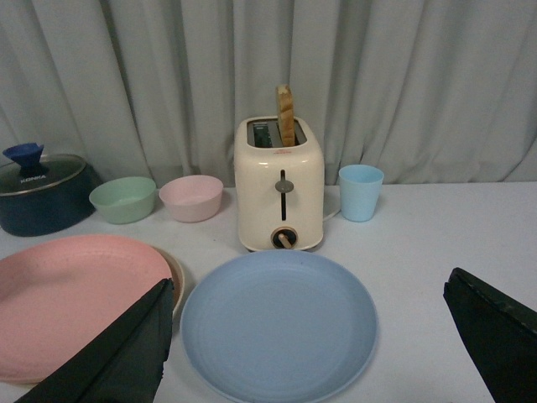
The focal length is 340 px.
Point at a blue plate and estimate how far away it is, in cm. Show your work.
Position in the image: (277, 323)
Edge pixels: (180, 326), (377, 326)
Size in the image = 377 - 180 = 197 px
True size ≈ 22.2 cm
Depth = focal length × true size / size in the image = 340 × 22.2 / 197 = 38.3 cm
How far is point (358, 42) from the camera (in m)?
0.56
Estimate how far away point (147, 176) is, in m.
0.71
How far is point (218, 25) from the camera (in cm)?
53.2
